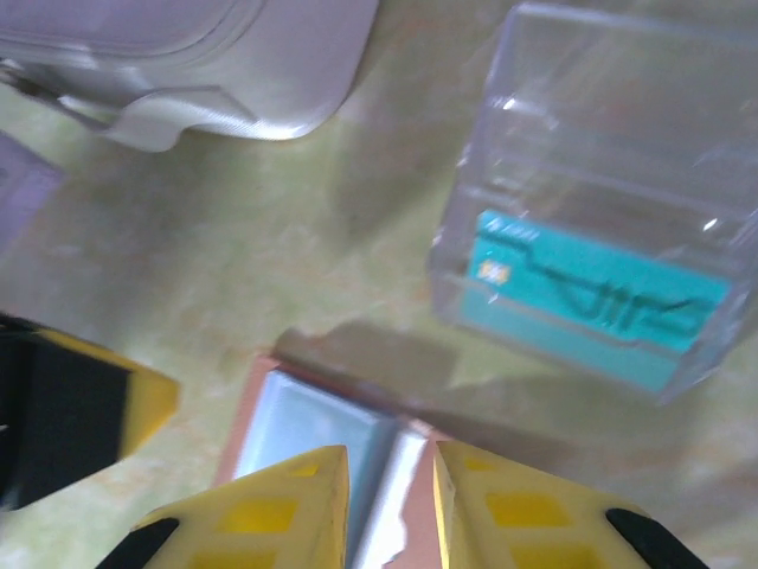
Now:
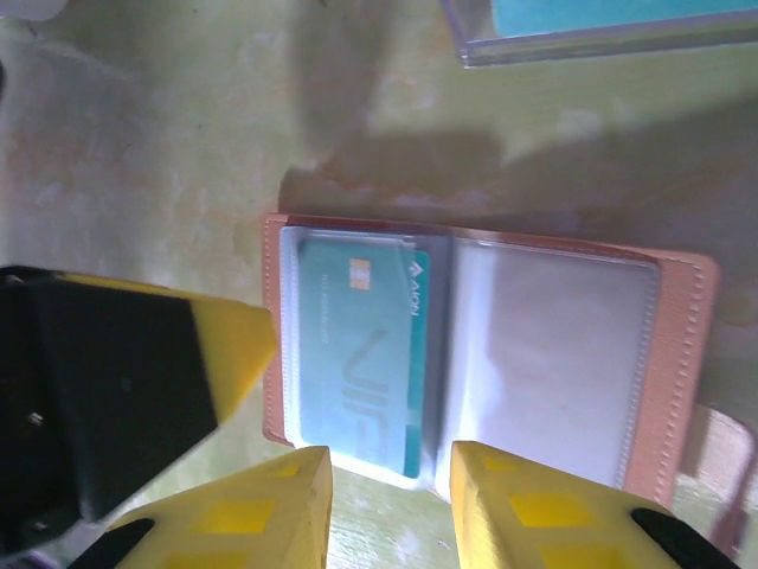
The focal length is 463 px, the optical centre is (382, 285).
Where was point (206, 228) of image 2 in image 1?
[201, 340]
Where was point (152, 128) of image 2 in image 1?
[187, 247]
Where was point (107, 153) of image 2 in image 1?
[137, 246]
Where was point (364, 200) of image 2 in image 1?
[336, 374]
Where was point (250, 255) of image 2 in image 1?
[230, 376]
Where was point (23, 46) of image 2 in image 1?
[101, 137]
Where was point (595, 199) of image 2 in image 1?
[490, 437]
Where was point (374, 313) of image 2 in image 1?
hidden
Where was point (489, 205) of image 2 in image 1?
[422, 413]
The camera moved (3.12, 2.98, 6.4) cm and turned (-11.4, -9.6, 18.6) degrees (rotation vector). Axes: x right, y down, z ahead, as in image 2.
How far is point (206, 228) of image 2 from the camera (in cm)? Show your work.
In image 1: (201, 340)
Lens distortion: small
Corrected for the turn = (201, 340) rotated by (11.4, 9.6, -18.6) degrees = (297, 288)
Disparity in x = 297 - 206 = 91 px
Pixels from centre = 297 - 382 = -85 px
Depth = (focal length · move right - pixels from centre · move ahead) / disparity = (463 · 3.12 - (-85) · 6.4) / 91 = (1444.56 - (-544)) / 91 = 1988.56 / 91 = 21.9 cm
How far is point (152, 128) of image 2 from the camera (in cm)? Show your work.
In image 1: (187, 247)
Lens distortion: small
Corrected for the turn = (187, 247) rotated by (11.4, 9.6, -18.6) degrees = (252, 209)
Disparity in x = 252 - 152 = 100 px
Pixels from centre = 252 - 382 = -130 px
Depth = (focal length · move right - pixels from centre · move ahead) / disparity = (463 · 3.12 - (-130) · 6.4) / 100 = (1444.56 - (-832)) / 100 = 2276.56 / 100 = 22.8 cm
